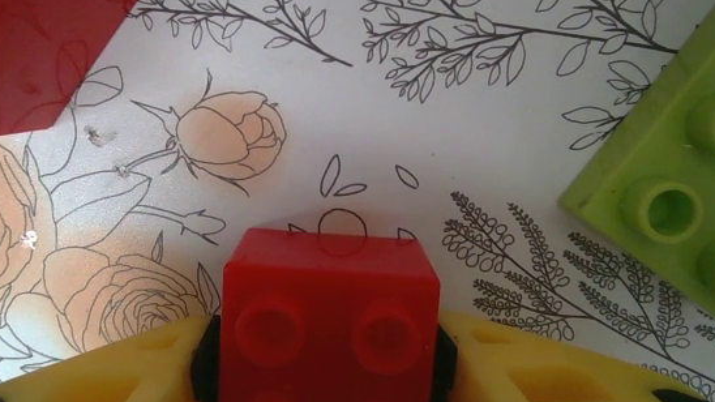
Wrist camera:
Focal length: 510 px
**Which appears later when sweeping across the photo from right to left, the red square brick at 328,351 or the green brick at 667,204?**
the red square brick

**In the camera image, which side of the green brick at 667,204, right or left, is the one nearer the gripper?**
left

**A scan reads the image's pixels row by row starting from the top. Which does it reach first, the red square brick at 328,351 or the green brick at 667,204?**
the green brick

